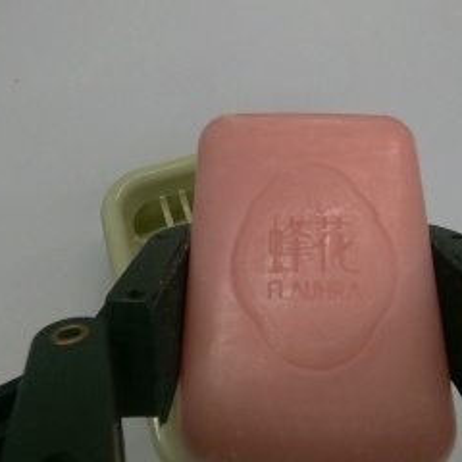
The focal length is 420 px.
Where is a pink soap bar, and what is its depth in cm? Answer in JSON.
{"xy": [314, 380], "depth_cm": 7.0}
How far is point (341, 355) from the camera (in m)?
0.071
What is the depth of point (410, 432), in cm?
6.9
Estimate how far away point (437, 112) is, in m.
0.241
